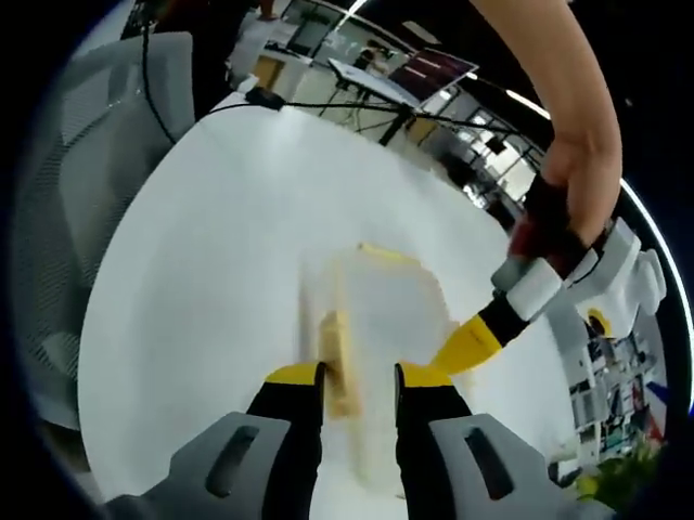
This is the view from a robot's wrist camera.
I'm trying to tell which is farther from the camera, point 320,130 or the white table near 217,249. Return JSON.
Answer: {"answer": "point 320,130"}
I'm trying to tell which is farther from the camera, point 500,189 or point 416,190. Return JSON.
Answer: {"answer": "point 500,189"}
I'm trying to tell which is farther from the camera, point 388,134 or point 482,196. Return JSON.
Answer: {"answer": "point 482,196"}
I'm trying to tell which is farther from the camera, point 183,160 or point 367,442. Return JSON.
Answer: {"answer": "point 183,160"}
How far does point 388,134 sit from the white table near 217,249 in metres? Return JSON.
Answer: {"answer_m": 0.828}
What's the length of the vector from point 416,190 to point 500,189 in metres? Return JSON.
Answer: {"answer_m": 5.023}
